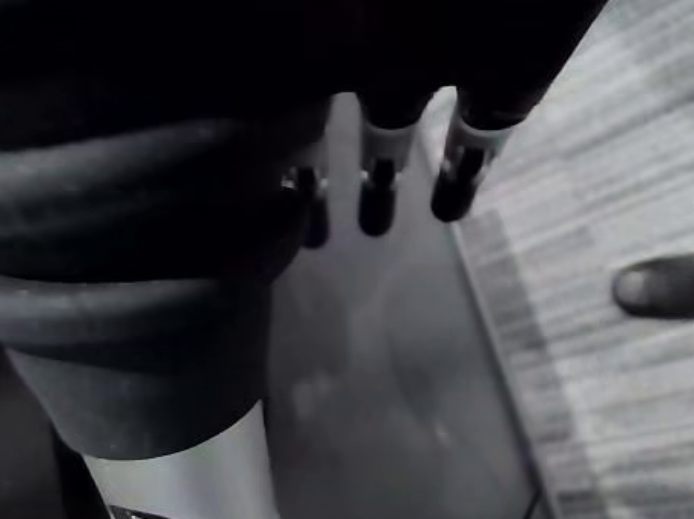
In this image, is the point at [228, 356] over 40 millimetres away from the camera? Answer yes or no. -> yes
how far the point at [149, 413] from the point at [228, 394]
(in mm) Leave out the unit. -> 11
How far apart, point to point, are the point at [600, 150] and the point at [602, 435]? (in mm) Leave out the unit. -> 344
